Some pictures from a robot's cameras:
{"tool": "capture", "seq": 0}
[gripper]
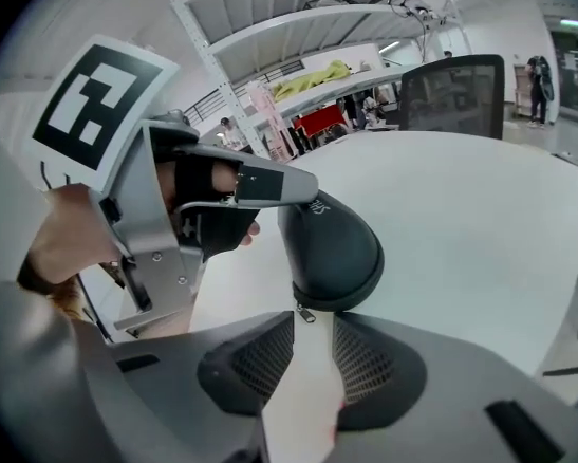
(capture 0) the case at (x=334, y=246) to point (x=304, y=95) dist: 86.0 cm
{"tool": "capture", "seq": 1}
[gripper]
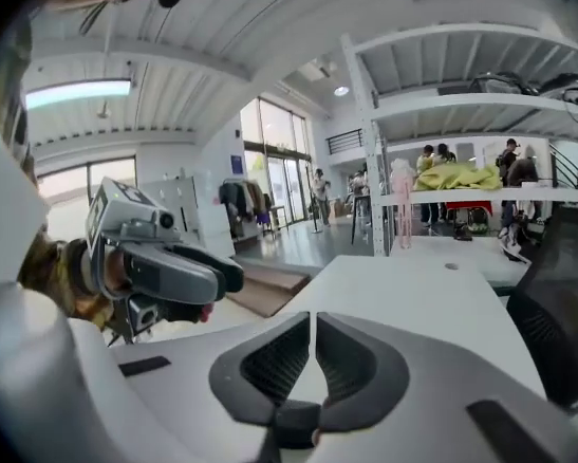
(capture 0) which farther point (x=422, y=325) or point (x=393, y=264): point (x=393, y=264)
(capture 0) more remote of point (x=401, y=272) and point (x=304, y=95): point (x=304, y=95)
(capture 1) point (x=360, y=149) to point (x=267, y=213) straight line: 513.3 cm
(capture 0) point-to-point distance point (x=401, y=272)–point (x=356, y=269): 4.3 cm
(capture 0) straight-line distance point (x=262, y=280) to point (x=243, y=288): 3.1 cm
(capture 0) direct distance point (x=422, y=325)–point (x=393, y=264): 5.4 cm
